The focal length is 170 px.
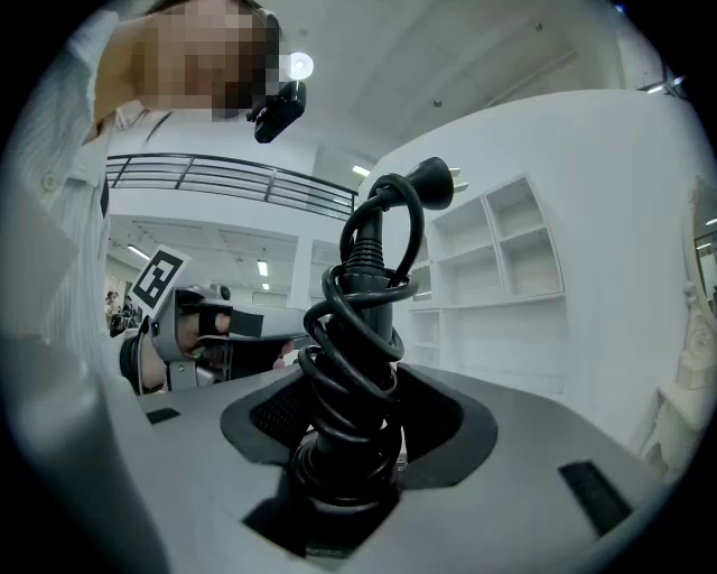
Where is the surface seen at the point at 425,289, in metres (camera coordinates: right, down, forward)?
(0.460, 0.040, 1.140)

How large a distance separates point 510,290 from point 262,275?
4525 mm

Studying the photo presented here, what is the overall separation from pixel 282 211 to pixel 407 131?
2856 millimetres

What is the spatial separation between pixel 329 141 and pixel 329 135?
5.39 inches

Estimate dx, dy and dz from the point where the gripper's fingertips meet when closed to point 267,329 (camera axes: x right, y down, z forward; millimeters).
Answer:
(-69, -16, 21)

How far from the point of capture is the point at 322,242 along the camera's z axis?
2.484 meters

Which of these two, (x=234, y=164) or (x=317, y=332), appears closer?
(x=317, y=332)

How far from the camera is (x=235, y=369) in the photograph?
0.137 meters

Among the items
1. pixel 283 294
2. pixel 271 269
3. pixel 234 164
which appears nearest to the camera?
pixel 234 164

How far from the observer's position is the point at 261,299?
14.643ft

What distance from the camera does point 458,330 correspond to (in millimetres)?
1076

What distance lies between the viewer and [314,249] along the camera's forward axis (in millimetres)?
2819

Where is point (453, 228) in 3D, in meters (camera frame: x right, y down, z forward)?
(0.706, -0.422, 1.148)

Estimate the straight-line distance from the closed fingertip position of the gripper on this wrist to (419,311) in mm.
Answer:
1152

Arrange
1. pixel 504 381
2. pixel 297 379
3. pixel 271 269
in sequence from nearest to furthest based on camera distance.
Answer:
pixel 297 379 → pixel 504 381 → pixel 271 269

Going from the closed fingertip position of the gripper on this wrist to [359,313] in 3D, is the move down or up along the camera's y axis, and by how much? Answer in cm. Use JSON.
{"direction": "up", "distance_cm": 3.7}

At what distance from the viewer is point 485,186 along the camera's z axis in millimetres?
945

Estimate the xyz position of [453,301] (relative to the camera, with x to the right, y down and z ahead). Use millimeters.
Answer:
(653, 118, 1090)

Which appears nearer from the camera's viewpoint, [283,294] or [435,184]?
[435,184]

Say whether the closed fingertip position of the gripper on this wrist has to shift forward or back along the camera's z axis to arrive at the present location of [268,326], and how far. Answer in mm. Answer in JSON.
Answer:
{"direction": "forward", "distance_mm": 22}

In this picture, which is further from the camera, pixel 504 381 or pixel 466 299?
pixel 466 299

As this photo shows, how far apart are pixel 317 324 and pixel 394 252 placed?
1.794m

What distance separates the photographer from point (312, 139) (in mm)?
2681

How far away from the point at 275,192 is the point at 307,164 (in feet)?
3.019

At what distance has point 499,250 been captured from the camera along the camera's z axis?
0.722 m

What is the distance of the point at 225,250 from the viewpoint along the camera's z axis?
292.8 centimetres

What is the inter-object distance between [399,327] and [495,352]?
0.722 m
